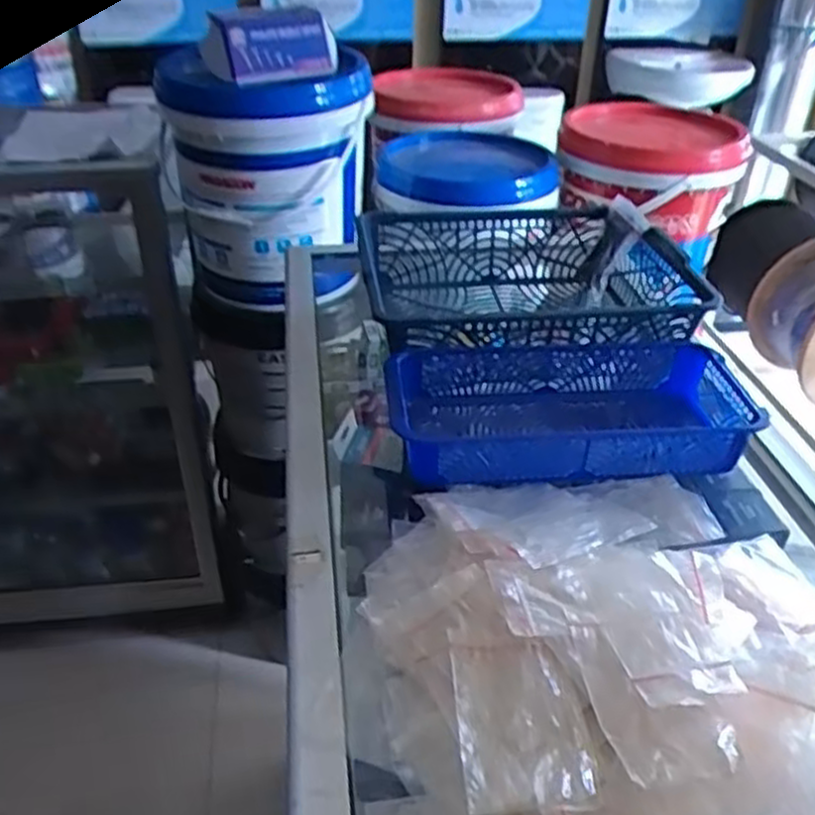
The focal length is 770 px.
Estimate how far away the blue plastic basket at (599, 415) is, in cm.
59.9
